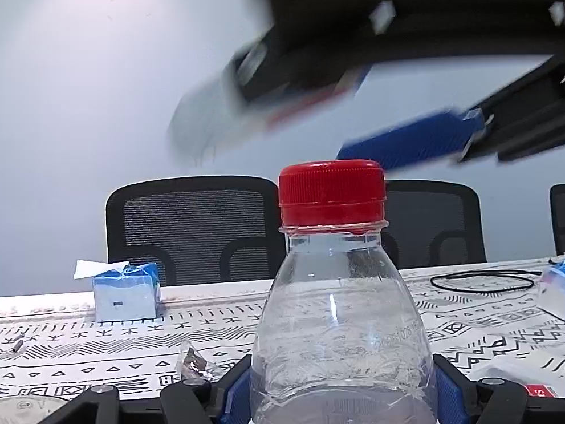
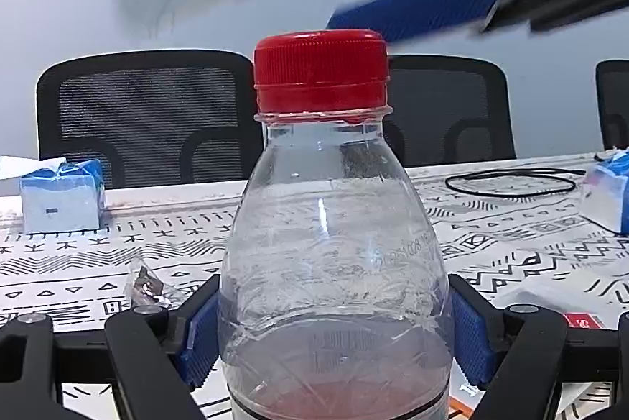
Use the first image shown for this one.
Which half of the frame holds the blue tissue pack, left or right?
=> left
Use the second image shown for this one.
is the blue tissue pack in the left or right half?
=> left
